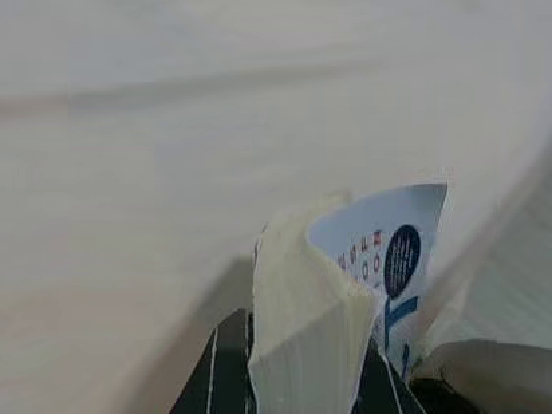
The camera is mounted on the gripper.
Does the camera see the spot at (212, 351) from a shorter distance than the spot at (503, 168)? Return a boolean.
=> true
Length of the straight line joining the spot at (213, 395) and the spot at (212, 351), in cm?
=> approx. 0.9 cm
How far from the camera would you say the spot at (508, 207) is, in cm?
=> approx. 34.7 cm
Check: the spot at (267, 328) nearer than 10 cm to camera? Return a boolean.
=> true
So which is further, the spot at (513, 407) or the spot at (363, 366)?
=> the spot at (513, 407)
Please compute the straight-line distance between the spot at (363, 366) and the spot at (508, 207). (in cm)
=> approx. 29.9 cm
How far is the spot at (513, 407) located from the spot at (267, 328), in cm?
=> approx. 38.3 cm
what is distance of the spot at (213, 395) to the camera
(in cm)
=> approx. 7.3 cm
